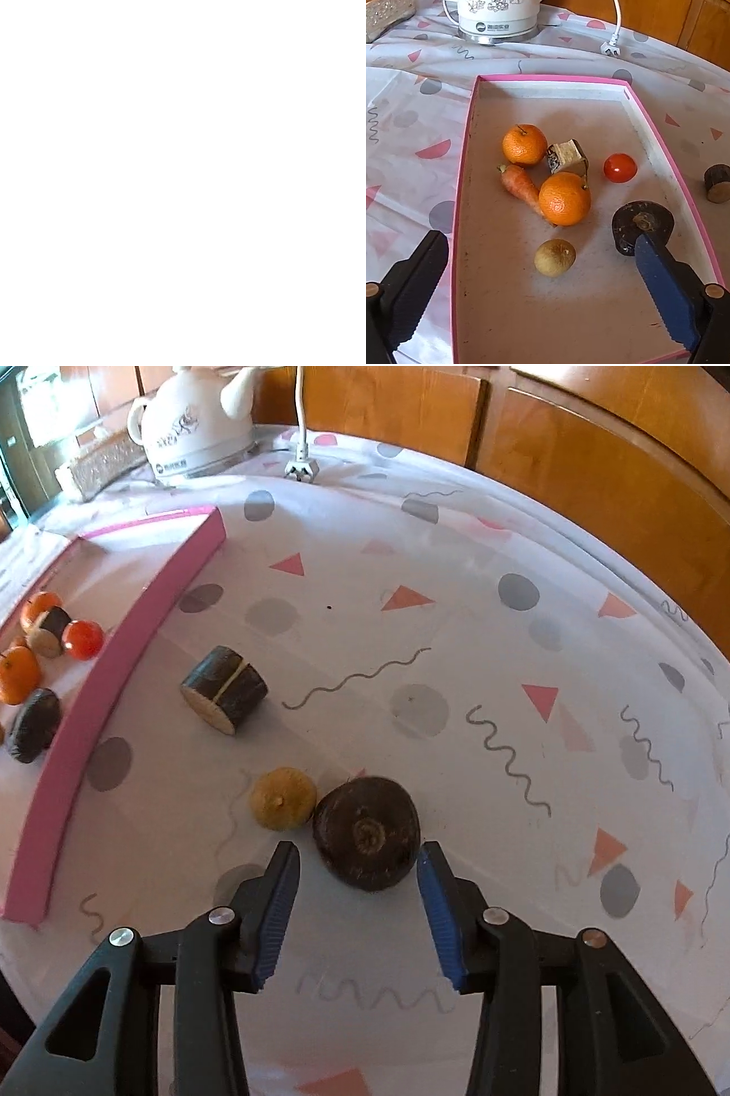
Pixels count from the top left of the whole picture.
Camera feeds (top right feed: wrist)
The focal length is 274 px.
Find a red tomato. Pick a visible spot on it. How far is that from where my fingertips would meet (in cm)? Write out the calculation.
Where the fingertips would meet: pixel (540, 229), depth: about 13.1 cm
Red tomato: pixel (620, 167), depth: about 23.5 cm
Forward = object depth - fingertip depth = 23.5 - 13.1 = 10.4 cm
Right of the fingertips: about 7.0 cm
Down from the fingertips: about -2.6 cm
Distance = sqrt(forward^2 + right^2 + down^2) = sqrt(10.4^2 + 7.0^2 + (-2.6)^2) = 12.8 cm
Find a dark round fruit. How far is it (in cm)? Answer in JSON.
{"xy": [642, 224], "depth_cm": 19.2}
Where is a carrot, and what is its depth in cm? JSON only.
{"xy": [521, 187], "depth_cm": 21.8}
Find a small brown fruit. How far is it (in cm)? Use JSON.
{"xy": [554, 257], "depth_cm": 17.2}
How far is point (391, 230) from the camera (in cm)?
19.4
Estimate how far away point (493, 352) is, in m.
0.14
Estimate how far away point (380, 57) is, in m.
0.40
